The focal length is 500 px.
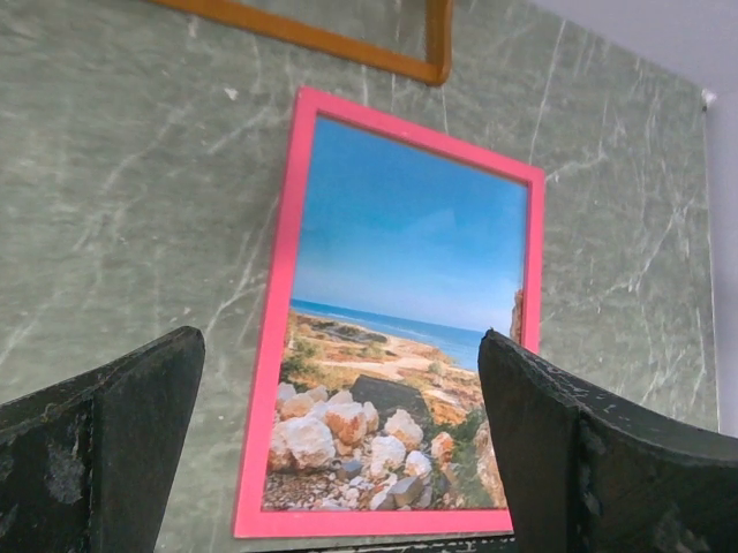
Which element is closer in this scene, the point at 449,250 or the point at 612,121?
the point at 449,250

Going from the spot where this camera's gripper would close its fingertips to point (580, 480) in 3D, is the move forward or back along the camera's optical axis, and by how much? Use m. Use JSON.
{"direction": "back", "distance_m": 0.068}

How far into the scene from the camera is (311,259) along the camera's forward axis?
50.8 centimetres

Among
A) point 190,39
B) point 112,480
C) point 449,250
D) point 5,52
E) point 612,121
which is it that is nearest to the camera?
point 112,480

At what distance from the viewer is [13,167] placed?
0.40m

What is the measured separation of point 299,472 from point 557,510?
42.1 centimetres

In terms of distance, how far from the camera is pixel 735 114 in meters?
0.87

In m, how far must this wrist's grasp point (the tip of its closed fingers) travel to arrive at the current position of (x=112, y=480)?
0.07

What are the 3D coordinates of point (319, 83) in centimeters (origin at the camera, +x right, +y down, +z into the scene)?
(-5.4, -21.1, 54.3)

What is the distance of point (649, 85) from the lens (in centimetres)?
80.8

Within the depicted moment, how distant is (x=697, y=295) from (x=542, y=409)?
2.765 ft

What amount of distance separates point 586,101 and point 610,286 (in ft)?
0.89

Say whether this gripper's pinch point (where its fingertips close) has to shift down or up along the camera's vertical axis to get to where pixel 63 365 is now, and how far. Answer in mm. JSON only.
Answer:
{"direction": "down", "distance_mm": 55}

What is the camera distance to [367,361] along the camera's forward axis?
519mm

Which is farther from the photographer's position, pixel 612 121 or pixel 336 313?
pixel 612 121

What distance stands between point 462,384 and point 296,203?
0.27 meters

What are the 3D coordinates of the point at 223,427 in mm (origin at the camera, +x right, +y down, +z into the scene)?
(-133, 138, 449)

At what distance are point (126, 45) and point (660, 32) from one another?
747 millimetres

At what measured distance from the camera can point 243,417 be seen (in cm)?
45.9

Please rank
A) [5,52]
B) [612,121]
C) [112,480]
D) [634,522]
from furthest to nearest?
1. [612,121]
2. [5,52]
3. [112,480]
4. [634,522]

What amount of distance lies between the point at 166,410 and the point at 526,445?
8.5cm

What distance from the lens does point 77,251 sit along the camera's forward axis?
417 millimetres

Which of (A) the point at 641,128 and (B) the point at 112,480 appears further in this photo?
(A) the point at 641,128

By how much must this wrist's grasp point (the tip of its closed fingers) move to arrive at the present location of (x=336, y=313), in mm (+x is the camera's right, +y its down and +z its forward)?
(-25, 20, 363)

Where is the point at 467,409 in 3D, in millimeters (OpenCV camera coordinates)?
(111, 151, 564)

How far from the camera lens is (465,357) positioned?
0.57m

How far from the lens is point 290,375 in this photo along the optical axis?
1.579 feet
